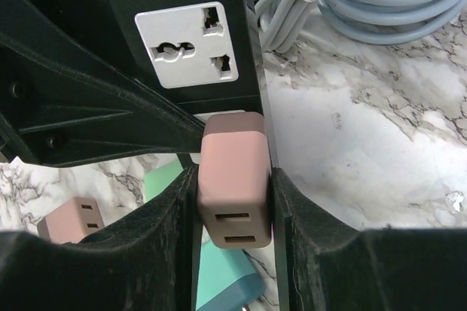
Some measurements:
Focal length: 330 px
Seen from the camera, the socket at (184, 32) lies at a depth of 12.0 centimetres.
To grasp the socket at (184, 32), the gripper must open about 3.3 centimetres.
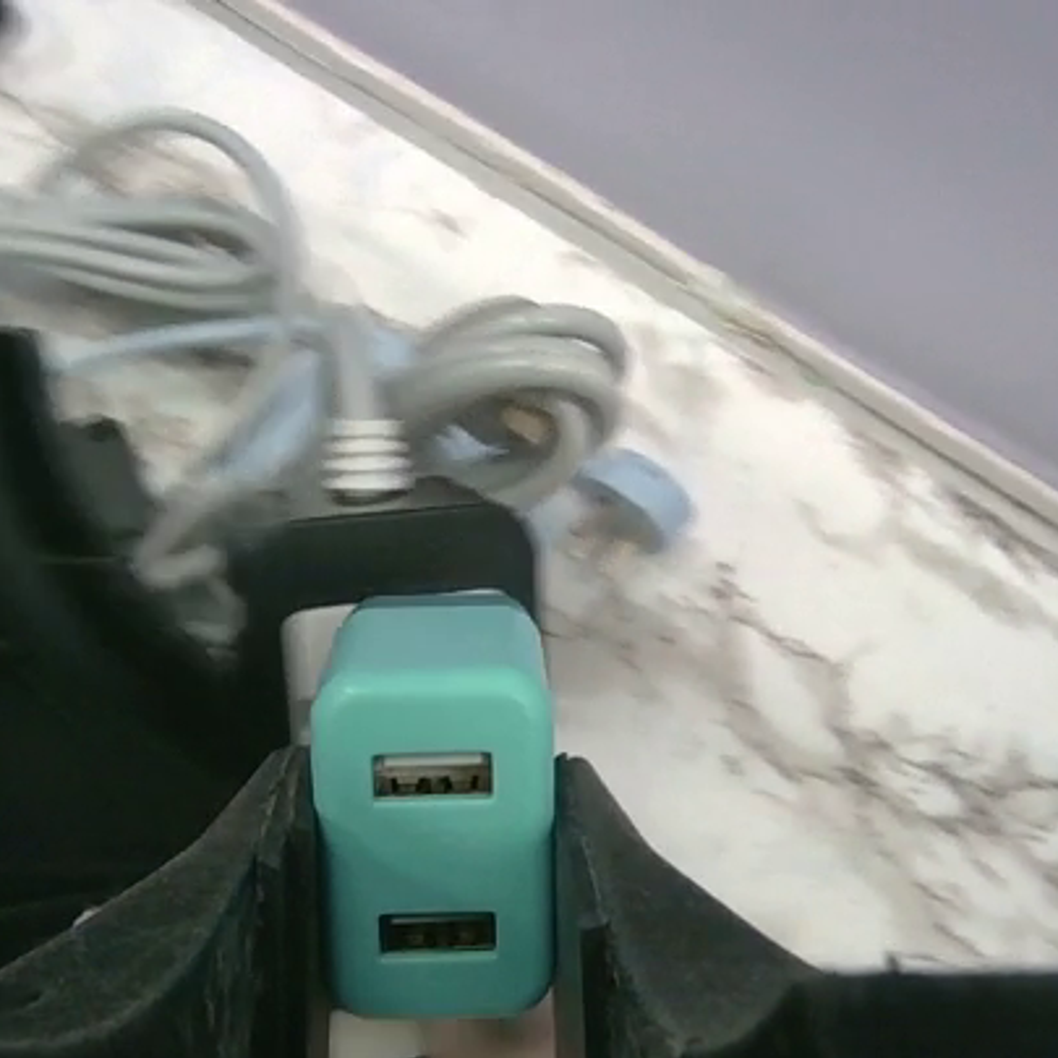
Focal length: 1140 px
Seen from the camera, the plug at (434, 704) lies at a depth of 11.8 centimetres.
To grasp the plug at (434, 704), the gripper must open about 2.5 centimetres.
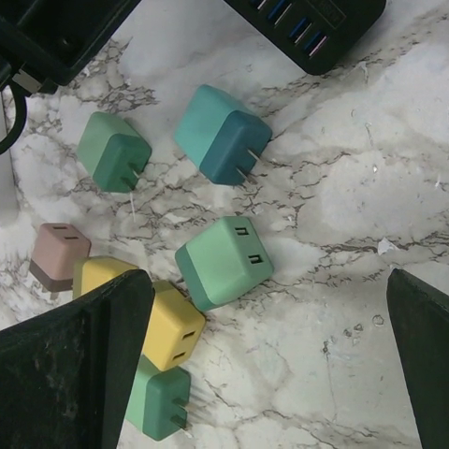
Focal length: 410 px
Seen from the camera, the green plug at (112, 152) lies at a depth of 27.2 centimetres.
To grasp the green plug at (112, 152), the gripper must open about 5.0 centimetres.
